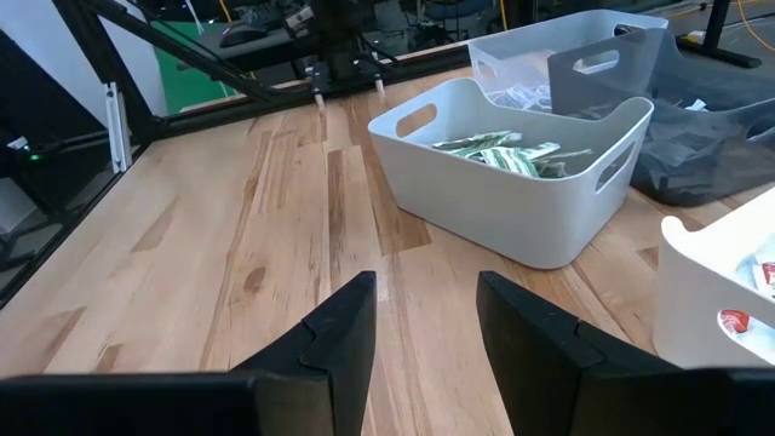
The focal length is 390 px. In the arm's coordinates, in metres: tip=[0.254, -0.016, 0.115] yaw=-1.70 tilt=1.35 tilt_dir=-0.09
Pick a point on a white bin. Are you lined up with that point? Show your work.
White bin: pixel (534, 218)
Spot straight below the gripper: below the picture
Offset right in the picture: about 0.066 m
Offset up in the picture: about 0.133 m
Picture right, in the arm's axes = (cos(yaw), sin(yaw)) = (cos(-1.70), sin(-1.70)) = (-0.129, -0.992)
Picture up, in the arm's axes = (-sin(yaw), cos(yaw)) = (0.992, -0.129)
Move = offset right * picture right + offset up * picture up = 0.066 * (-0.129, -0.992) + 0.133 * (0.992, -0.129) = (0.123, -0.083) m
Goal = tip + move = (0.254, -0.016) + (0.123, -0.083) = (0.377, -0.099) m
Length of the move = sqrt(0.123^2 + (-0.083)^2) = 0.148 m
Lined up (within 0.02 m)? 0.148 >= 0.02, so no
